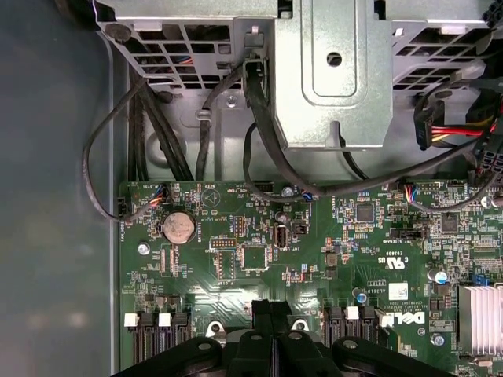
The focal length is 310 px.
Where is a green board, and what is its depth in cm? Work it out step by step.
Location: (351, 247)
Edge pixels: (119, 273), (495, 282)
Apparent span = sqrt((495 - 119)**2 + (282 - 273)**2) = 376 px
True span ~ 25.2 cm
Distance from the camera = focal length * true span / apparent span = 310 * 25.2 / 376 = 20.8 cm
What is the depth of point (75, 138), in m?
0.16
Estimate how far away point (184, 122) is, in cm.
22.2
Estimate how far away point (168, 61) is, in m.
0.17
